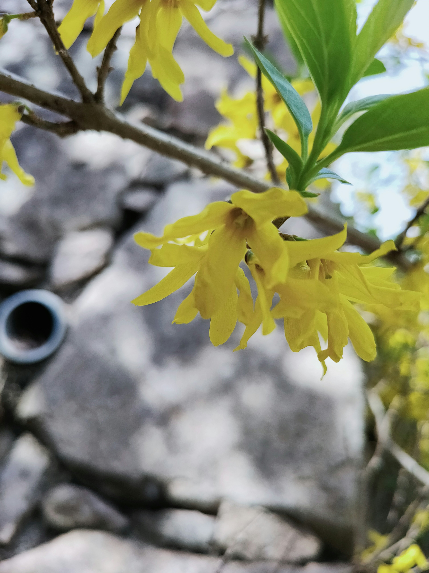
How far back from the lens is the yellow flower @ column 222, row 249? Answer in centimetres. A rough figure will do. I'd say 10 centimetres.
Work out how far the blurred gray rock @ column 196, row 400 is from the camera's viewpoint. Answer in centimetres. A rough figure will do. That's 49 centimetres.
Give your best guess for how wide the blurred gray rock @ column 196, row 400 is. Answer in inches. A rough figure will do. Around 13 inches across.
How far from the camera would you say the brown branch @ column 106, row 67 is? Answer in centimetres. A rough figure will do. It's 13 centimetres away.
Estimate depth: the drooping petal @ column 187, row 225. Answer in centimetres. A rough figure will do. About 10 centimetres.
